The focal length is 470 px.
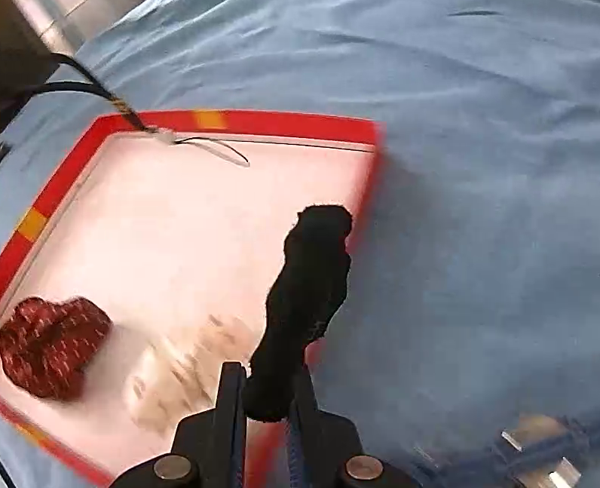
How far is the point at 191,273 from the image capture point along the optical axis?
28.2 cm

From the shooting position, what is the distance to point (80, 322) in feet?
0.83

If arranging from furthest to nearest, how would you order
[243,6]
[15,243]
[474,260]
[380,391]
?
1. [243,6]
2. [15,243]
3. [474,260]
4. [380,391]

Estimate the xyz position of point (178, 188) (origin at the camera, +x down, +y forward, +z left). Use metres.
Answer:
(-0.041, 0.328, 0.088)

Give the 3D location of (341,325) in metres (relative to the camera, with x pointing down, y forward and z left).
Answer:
(0.044, 0.248, -0.023)

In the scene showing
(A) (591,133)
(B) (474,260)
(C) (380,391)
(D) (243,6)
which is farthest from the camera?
(D) (243,6)

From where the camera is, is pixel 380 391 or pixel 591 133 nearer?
pixel 380 391

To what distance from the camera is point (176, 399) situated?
20.9 centimetres

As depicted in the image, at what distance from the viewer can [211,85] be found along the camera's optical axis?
402 mm

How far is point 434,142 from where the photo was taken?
301mm

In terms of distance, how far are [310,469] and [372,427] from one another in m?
0.15

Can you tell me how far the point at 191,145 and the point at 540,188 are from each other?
0.839ft

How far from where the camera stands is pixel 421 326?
236 mm

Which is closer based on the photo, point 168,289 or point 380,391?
point 380,391

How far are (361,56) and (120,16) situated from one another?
0.73m

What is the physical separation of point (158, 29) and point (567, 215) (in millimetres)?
484

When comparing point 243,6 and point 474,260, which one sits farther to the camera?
point 243,6

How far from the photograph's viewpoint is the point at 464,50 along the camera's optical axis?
34.7 cm

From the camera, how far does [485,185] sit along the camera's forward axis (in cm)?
27.2

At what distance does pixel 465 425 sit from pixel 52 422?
241mm

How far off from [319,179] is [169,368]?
15.2 cm

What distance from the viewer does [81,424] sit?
240 millimetres

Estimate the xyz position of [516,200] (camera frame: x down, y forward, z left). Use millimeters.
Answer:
(-27, 261, -133)
